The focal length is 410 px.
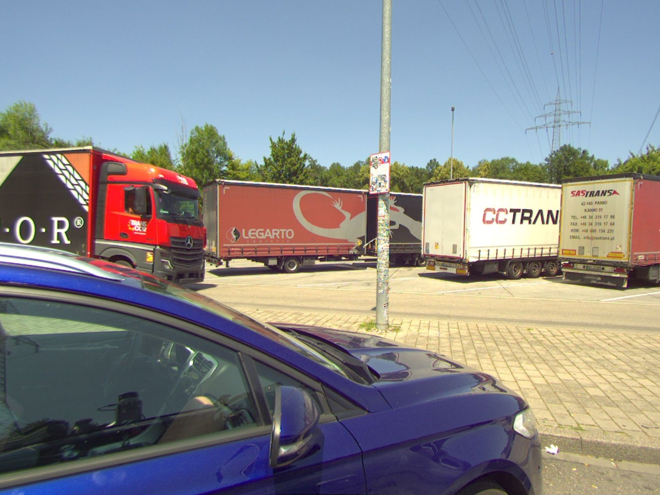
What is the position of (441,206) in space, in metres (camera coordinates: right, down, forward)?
(4.60, -1.65, 16.85)

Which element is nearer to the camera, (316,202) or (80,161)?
(80,161)

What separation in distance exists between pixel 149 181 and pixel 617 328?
11652mm

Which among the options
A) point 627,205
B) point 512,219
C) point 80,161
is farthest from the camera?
point 512,219

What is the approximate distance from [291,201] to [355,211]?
3632 millimetres

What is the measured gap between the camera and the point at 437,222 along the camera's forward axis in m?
16.9

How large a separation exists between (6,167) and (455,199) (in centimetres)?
1526

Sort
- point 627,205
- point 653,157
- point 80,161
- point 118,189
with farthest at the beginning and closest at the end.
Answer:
point 653,157, point 627,205, point 80,161, point 118,189

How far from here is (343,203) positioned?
2046 centimetres

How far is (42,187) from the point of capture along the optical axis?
39.0 ft

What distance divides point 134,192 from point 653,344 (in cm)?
1186

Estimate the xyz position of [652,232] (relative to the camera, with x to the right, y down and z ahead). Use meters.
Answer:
(12.08, -0.53, 15.24)

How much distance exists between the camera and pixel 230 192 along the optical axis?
57.5 ft

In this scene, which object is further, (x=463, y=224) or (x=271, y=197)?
(x=271, y=197)

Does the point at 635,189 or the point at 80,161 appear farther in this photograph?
the point at 635,189

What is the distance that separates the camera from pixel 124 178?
11.4 m

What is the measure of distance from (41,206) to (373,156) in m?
10.7

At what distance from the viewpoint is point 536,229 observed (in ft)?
59.6

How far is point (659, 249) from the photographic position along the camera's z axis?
15.6 m

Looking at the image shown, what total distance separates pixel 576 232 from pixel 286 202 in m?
12.1

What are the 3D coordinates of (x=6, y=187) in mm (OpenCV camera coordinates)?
(-9780, -1738, 12271)

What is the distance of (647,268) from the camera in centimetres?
1535

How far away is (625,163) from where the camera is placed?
37639 mm
